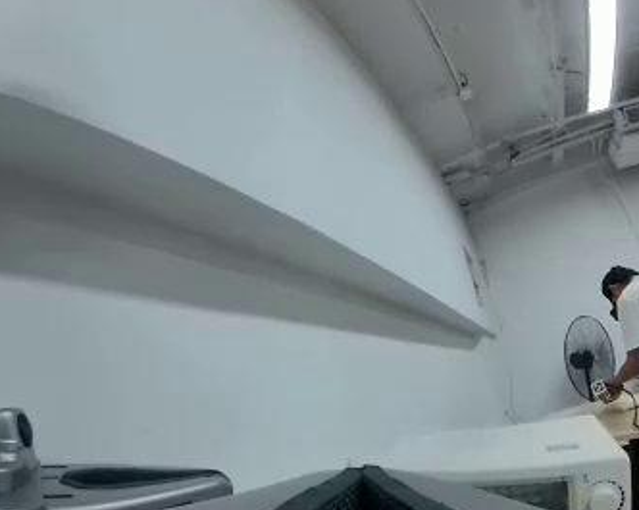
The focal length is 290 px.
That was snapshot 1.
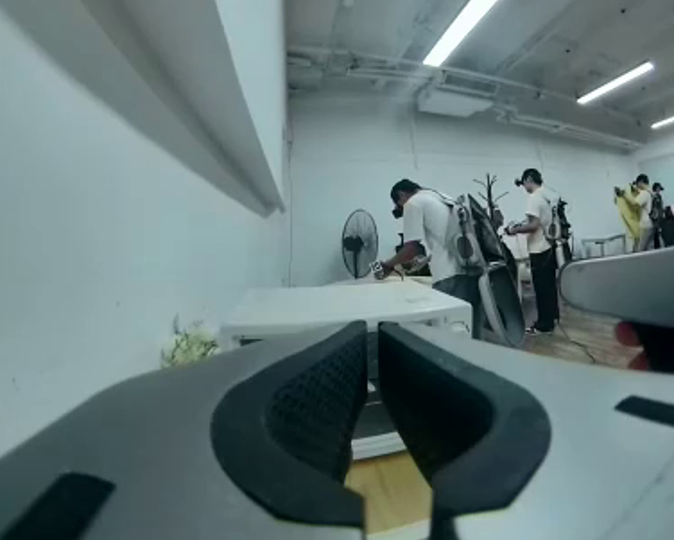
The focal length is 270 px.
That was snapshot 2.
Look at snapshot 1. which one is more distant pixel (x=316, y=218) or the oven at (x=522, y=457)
Pixel (x=316, y=218).
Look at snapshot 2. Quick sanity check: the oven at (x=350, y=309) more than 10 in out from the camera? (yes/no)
Yes.
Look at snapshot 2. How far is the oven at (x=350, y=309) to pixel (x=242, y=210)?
Approximately 47 in.
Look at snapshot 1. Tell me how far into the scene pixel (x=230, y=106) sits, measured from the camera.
Approximately 23 in.
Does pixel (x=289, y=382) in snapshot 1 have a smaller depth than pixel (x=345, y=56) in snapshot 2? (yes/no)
Yes.
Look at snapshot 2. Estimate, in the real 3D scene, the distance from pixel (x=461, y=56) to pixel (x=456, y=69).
Approximately 12 in.
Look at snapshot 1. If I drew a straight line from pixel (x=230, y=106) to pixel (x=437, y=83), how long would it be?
Approximately 81 in.
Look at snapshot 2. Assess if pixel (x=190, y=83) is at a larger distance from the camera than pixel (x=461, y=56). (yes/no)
No.
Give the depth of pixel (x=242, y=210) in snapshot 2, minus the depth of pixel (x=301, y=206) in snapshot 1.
33 in.
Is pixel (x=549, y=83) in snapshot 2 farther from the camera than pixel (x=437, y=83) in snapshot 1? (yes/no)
Yes.
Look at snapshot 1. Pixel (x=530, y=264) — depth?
Approximately 109 in.
